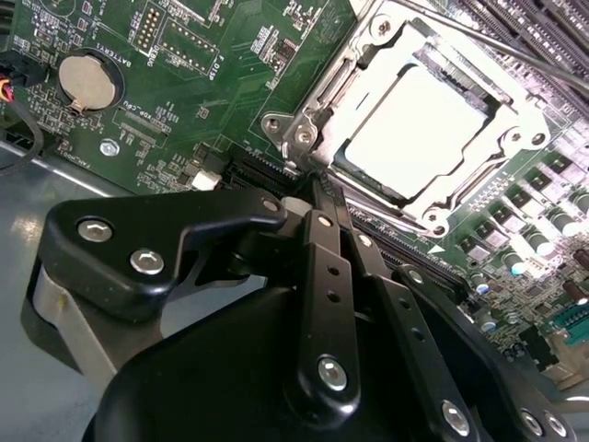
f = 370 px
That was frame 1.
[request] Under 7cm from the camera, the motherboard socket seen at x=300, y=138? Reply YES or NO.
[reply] NO
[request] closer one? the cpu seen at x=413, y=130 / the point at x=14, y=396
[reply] The nearer to the camera, of the cpu seen at x=413, y=130 and the point at x=14, y=396, is the cpu seen at x=413, y=130.
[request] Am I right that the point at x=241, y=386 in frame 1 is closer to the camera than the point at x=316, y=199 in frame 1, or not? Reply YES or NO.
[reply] YES
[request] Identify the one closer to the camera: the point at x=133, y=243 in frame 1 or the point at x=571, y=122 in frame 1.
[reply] From the camera's viewpoint, the closer of the point at x=133, y=243 in frame 1 and the point at x=571, y=122 in frame 1 is the point at x=133, y=243 in frame 1.
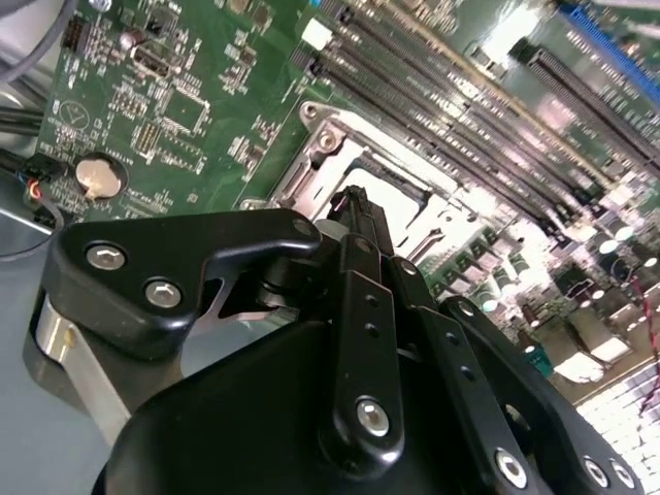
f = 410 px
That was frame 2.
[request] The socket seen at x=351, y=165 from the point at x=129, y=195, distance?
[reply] Going straight from the socket seen at x=351, y=165 to the point at x=129, y=195 covers 11.0cm.
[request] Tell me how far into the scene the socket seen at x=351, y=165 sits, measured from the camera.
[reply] The scene depth at the socket seen at x=351, y=165 is 18.4cm.
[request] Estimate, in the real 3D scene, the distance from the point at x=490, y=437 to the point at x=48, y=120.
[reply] The point at x=490, y=437 and the point at x=48, y=120 sit about 20.8cm from each other.
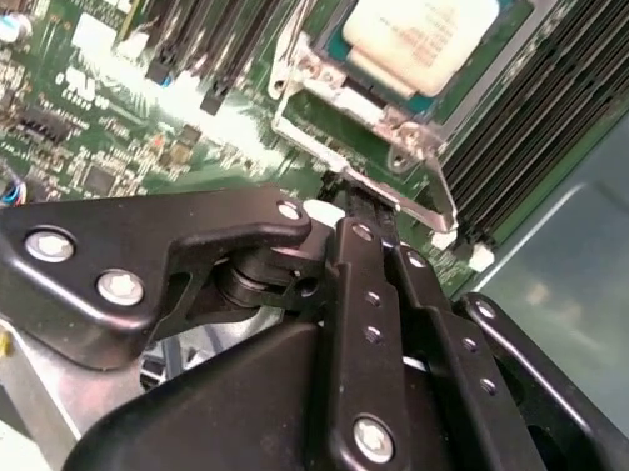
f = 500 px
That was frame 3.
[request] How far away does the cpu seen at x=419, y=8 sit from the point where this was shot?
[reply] Measured from the camera, the cpu seen at x=419, y=8 is 16.7cm away.
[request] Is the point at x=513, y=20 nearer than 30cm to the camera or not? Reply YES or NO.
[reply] YES
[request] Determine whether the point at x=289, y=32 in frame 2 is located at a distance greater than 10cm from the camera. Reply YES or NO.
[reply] YES
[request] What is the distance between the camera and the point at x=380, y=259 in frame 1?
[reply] As far as I can tell, the point at x=380, y=259 in frame 1 is 12.2cm from the camera.
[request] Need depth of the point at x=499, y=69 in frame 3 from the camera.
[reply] Seen from the camera, the point at x=499, y=69 in frame 3 lies at a depth of 18.4cm.
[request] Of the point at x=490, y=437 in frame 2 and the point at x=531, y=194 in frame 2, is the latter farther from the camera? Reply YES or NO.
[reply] YES
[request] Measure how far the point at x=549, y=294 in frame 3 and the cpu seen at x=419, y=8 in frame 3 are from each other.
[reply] Measured in 3D, the distance from the point at x=549, y=294 in frame 3 to the cpu seen at x=419, y=8 in frame 3 is 11.5cm.
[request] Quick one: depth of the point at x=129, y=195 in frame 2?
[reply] Measured from the camera, the point at x=129, y=195 in frame 2 is 20.0cm away.
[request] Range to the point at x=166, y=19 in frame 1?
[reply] The point at x=166, y=19 in frame 1 has a depth from the camera of 12.8cm.
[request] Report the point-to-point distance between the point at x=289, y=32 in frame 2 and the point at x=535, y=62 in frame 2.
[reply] Taking depth into account, the point at x=289, y=32 in frame 2 and the point at x=535, y=62 in frame 2 are 9.5cm apart.
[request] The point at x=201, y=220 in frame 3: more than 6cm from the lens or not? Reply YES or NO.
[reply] YES
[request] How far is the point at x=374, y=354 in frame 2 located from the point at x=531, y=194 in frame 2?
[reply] The distance from the point at x=374, y=354 in frame 2 to the point at x=531, y=194 in frame 2 is 15.1cm.
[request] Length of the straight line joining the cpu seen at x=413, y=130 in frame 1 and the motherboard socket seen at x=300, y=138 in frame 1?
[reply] Taking depth into account, the cpu seen at x=413, y=130 in frame 1 and the motherboard socket seen at x=300, y=138 in frame 1 are 4.4cm apart.
